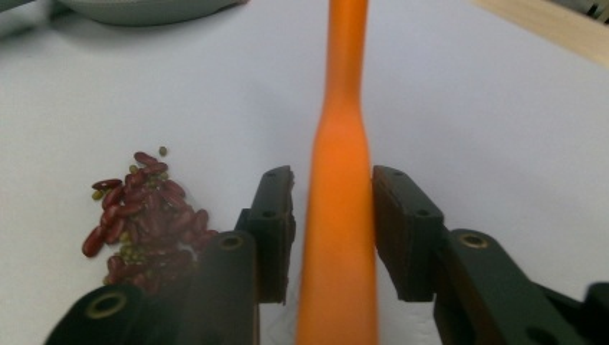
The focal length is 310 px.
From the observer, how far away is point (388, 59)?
0.243 meters

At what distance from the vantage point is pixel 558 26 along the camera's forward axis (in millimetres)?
295

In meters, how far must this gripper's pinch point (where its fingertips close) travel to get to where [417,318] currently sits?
0.083

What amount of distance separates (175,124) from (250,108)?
0.051m

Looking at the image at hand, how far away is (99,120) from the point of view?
21.1 cm

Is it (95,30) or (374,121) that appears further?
(95,30)

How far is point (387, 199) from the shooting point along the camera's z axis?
8.4cm

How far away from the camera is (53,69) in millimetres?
240

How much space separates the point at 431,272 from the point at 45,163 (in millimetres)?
227

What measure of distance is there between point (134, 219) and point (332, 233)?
131 mm

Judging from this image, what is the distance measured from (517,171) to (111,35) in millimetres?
324

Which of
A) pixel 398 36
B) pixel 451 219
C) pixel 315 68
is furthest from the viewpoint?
pixel 398 36

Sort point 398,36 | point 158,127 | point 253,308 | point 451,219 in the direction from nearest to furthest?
point 253,308, point 451,219, point 158,127, point 398,36

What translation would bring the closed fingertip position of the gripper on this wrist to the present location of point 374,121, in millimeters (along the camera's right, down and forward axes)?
(38, -40, 97)

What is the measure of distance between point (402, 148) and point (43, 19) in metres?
0.327

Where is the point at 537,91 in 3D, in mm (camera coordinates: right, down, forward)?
(169, -58, 224)

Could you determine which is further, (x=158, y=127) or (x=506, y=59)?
(x=506, y=59)

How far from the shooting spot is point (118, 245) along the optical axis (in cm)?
16.4

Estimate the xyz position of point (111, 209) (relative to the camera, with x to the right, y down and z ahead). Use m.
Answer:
(-0.105, 0.020, 0.170)

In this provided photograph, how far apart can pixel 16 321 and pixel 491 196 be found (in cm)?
25.1

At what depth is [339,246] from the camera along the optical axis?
7.9 centimetres

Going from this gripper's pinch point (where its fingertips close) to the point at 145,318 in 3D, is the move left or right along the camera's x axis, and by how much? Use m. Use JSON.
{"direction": "left", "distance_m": 0.037}

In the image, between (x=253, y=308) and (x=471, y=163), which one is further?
(x=471, y=163)

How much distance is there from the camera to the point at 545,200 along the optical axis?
0.178m

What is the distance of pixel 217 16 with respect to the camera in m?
0.275

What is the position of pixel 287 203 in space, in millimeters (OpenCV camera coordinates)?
(-4, 9, 85)

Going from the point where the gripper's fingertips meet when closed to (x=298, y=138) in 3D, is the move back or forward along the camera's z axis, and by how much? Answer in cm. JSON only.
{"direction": "forward", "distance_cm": 8.9}
